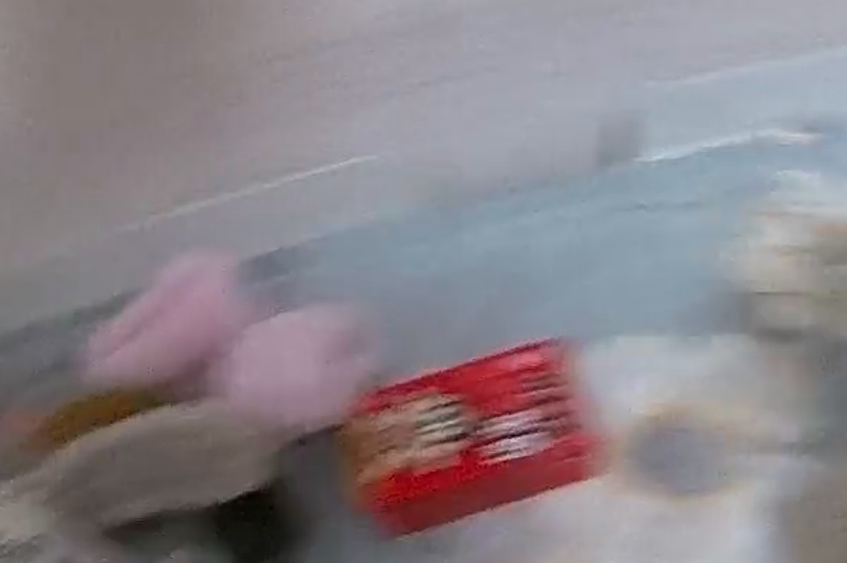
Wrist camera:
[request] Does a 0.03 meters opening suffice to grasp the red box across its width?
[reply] No.
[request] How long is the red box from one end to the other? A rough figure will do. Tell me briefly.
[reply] About 0.10 meters.
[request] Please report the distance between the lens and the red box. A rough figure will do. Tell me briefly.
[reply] 0.36 meters from the camera.
